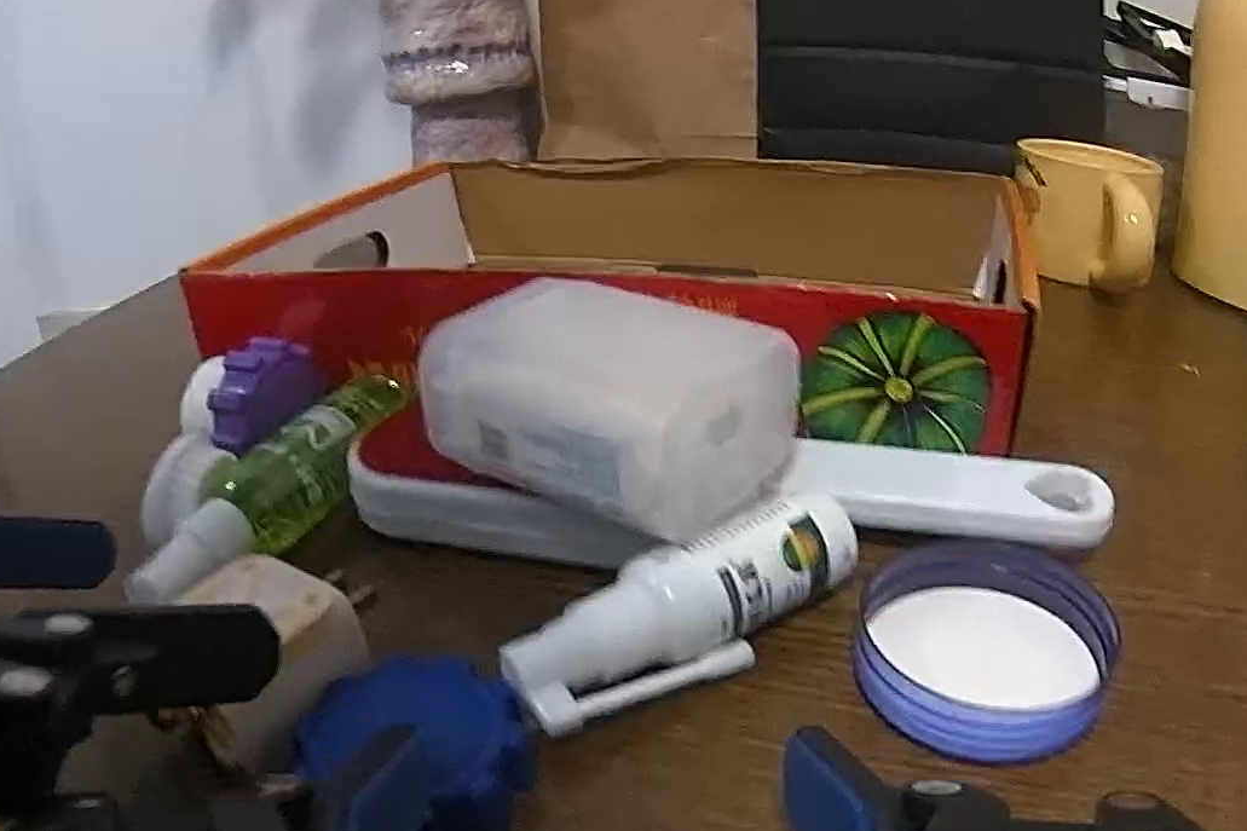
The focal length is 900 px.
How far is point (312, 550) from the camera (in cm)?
28.1
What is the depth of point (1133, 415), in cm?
32.6
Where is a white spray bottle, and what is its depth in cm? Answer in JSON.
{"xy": [702, 596], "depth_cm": 21.2}
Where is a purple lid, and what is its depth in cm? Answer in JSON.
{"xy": [982, 651], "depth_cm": 21.0}
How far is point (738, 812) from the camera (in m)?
0.184
